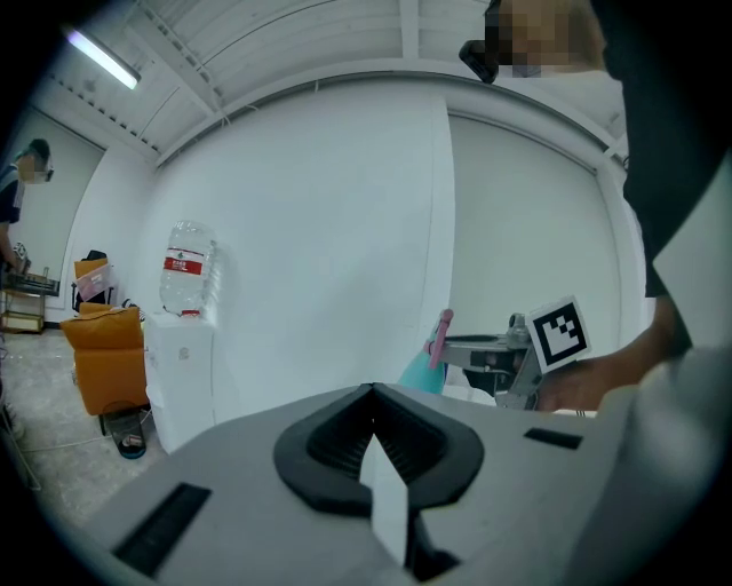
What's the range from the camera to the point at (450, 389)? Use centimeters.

It's 53.8 cm away.

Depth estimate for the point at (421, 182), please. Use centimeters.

About 63.5 cm.

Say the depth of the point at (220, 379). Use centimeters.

Looks like 66.4 cm.

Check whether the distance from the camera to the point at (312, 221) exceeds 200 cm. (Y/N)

N.

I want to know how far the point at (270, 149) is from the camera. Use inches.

Its depth is about 32.2 in.

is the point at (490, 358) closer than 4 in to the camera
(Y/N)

N.

